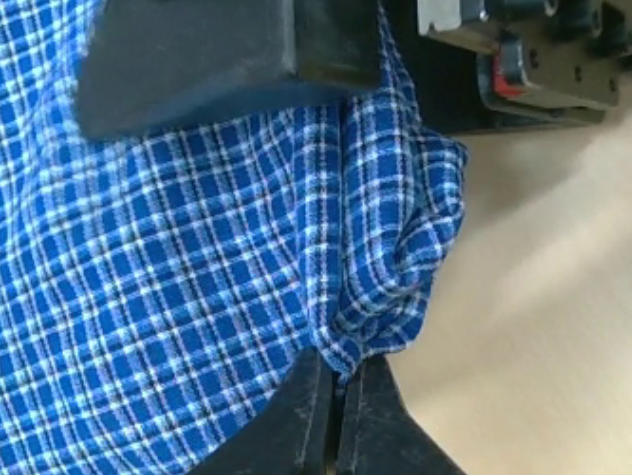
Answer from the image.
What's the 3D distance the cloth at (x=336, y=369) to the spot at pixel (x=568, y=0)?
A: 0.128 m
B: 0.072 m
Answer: B: 0.072 m
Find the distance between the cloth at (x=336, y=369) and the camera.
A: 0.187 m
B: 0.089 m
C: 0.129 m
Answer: C: 0.129 m
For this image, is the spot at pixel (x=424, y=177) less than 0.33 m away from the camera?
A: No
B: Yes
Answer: B: Yes
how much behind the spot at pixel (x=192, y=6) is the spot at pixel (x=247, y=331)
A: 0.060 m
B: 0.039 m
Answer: B: 0.039 m
